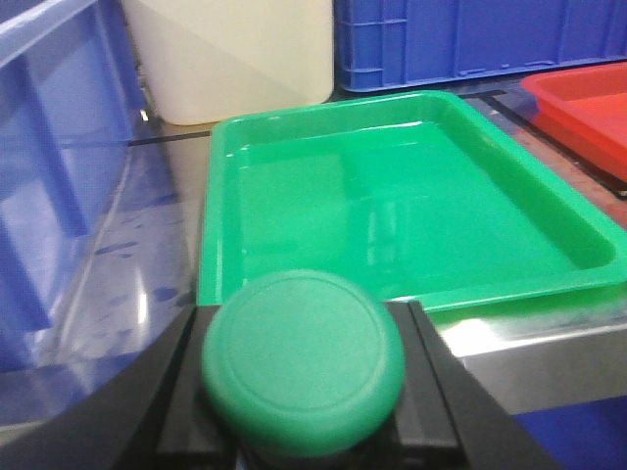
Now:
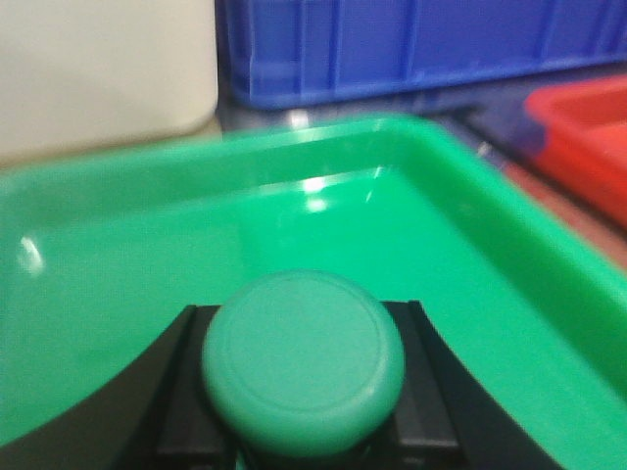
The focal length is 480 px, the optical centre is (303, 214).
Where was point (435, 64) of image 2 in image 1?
[475, 64]
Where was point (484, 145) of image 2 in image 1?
[495, 110]
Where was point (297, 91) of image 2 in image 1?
[380, 82]
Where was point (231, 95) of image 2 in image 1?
[341, 87]
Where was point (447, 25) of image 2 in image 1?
[481, 39]
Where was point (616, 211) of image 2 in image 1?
[561, 137]
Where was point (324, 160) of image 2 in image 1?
[389, 113]
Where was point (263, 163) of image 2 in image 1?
[354, 113]
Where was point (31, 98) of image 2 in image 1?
[239, 84]
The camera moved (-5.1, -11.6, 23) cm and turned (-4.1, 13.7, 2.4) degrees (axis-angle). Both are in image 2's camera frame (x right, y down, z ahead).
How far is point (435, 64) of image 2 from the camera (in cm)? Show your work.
In image 1: (475, 64)
Lens distortion: small
Corrected for the turn = (475, 64) rotated by (4.1, -13.7, -2.4) degrees = (349, 30)
Parallax in x = 349 - 435 = -86 px
Pixels from centre = 349 - 303 = 46 px
Depth = (focal length * move right - pixels from centre * move ahead) / parallax = (480 * (-5.1) - 46 * 23) / (-86) = (-2448 - 1058) / (-86) = -3506 / (-86) = 40.8 cm
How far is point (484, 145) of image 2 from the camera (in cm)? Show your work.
In image 1: (495, 110)
Lens distortion: small
Corrected for the turn = (495, 110) rotated by (4.1, -13.7, -2.4) degrees = (369, 76)
Parallax in x = 369 - 484 = -115 px
Pixels from centre = 369 - 303 = 66 px
Depth = (focal length * move right - pixels from centre * move ahead) / parallax = (480 * (-5.1) - 66 * 23) / (-115) = (-2448 - 1518) / (-115) = -3966 / (-115) = 34.5 cm
